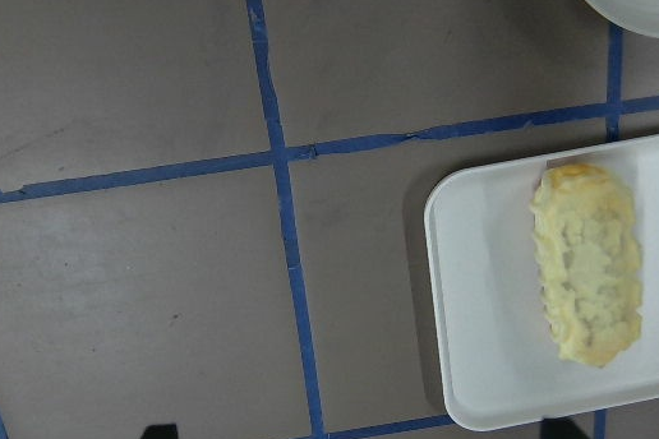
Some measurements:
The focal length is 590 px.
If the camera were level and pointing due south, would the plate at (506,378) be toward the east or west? west
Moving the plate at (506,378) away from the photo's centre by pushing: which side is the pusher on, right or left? left
